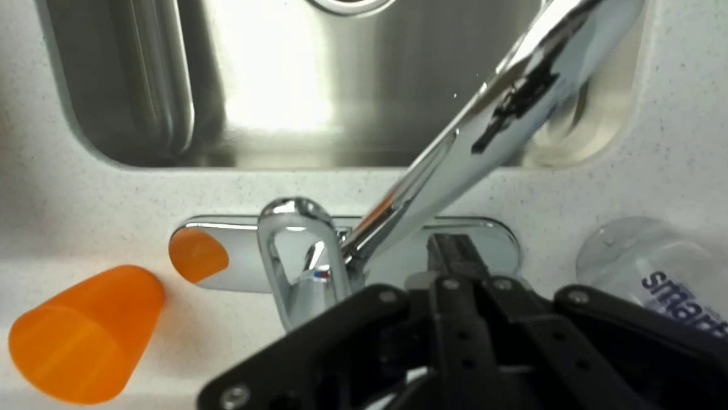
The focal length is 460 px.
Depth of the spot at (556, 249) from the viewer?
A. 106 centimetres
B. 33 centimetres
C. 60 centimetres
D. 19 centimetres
B. 33 centimetres
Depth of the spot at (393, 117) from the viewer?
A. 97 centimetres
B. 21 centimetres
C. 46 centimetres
C. 46 centimetres
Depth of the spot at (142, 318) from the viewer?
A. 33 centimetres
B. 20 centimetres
A. 33 centimetres
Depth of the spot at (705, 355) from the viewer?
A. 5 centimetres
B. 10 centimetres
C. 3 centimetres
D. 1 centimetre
B. 10 centimetres
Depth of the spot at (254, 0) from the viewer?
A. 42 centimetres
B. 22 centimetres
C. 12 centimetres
A. 42 centimetres
